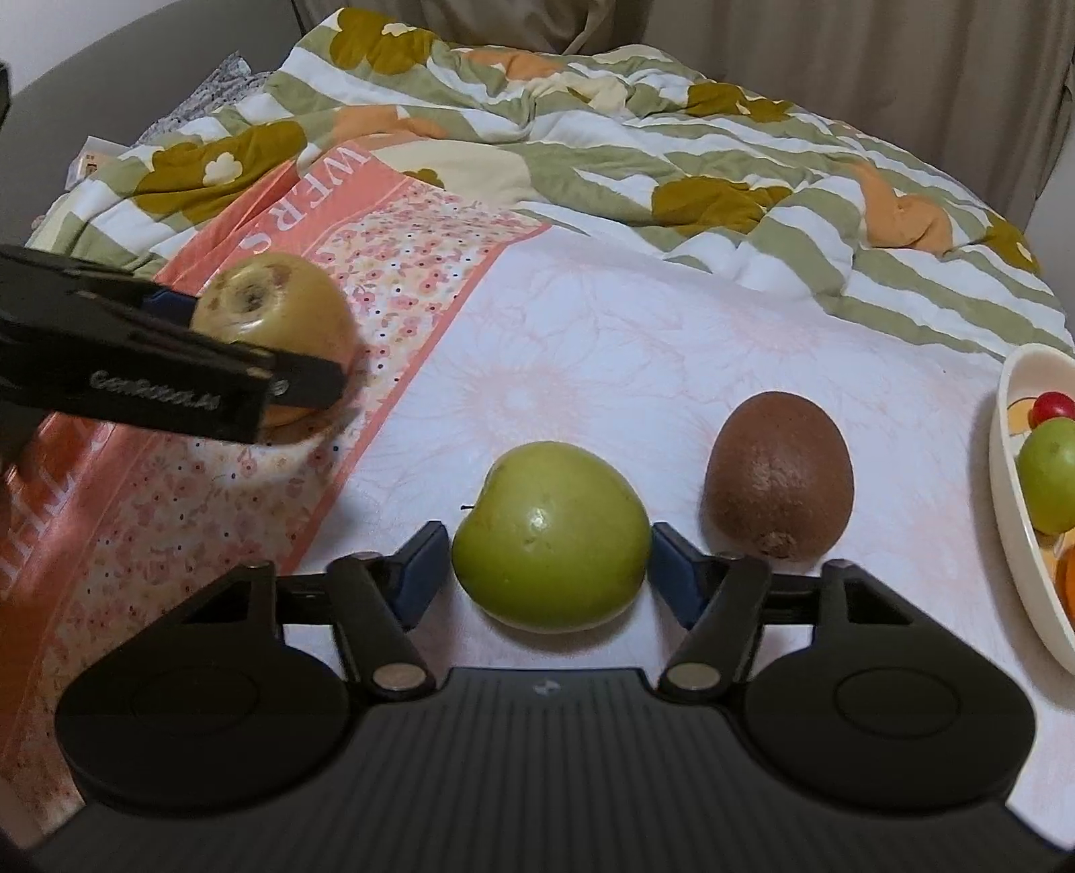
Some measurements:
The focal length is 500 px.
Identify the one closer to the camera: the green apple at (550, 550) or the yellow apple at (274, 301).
It's the green apple.
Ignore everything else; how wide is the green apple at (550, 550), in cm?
Around 5 centimetres across.
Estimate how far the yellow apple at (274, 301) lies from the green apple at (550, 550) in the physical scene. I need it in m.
They're about 0.13 metres apart.
